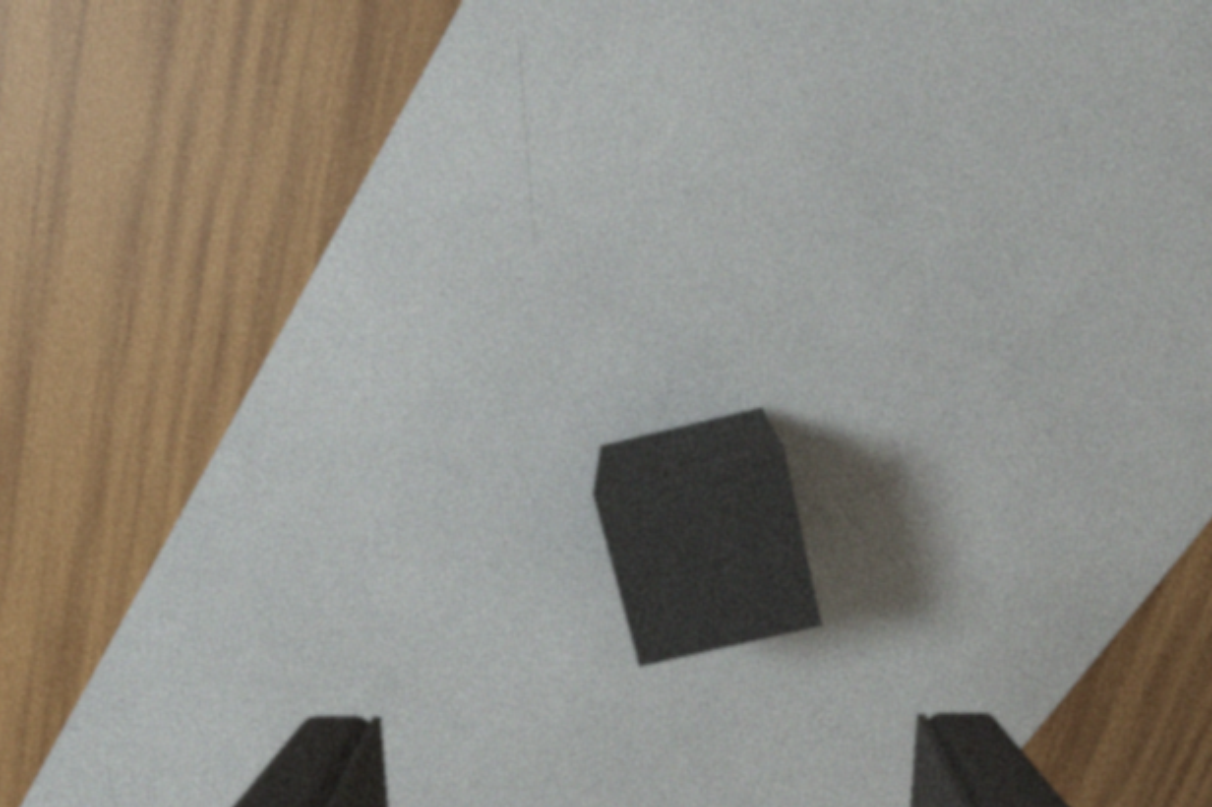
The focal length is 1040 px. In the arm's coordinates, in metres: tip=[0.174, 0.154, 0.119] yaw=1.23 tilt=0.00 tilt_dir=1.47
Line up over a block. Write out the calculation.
Block: pixel (705, 536)
Spot straight below the gripper: (646, 509)
Error right in the image ≈ 0.013 m
Error up in the image ≈ -0.006 m
Image right, in the arm's axes = (cos(yaw), sin(yaw)) = (cos(1.23), sin(1.23)) = (0.334, 0.942)
Image up, in the arm's axes = (-sin(yaw), cos(yaw)) = (-0.942, 0.334)
Move = error right × image right + error up × image up = 0.013 × (0.334, 0.942) + (-0.006) × (-0.942, 0.334) = (0.010, 0.010) m
Target = tip + move = (0.174, 0.154) + (0.010, 0.010) = (0.184, 0.164) m
Distance to move = √(0.010² + 0.010²) = 0.014 m
Lined up to begin with (within 0.02 m)? 0.014 < 0.02, so yes
